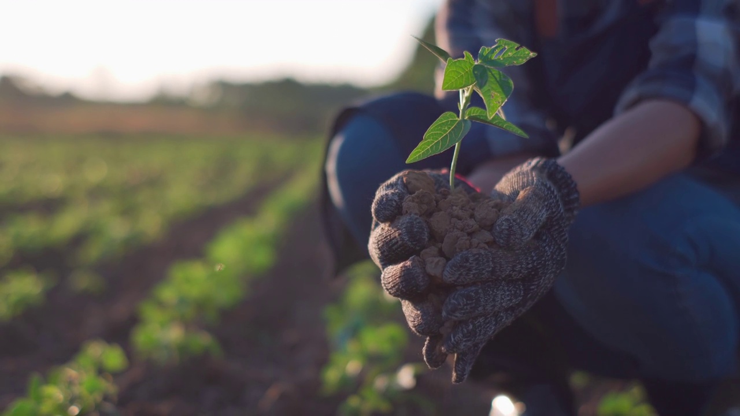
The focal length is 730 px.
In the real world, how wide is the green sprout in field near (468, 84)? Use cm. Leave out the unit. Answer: 11.0
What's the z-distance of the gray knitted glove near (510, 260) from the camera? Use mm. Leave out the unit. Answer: 555
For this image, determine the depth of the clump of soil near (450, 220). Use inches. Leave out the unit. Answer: 22.5
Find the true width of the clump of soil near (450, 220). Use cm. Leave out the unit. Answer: 8.1
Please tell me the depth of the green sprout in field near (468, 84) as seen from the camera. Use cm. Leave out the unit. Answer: 54.4
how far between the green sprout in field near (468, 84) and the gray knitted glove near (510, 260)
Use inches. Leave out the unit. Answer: 5.4
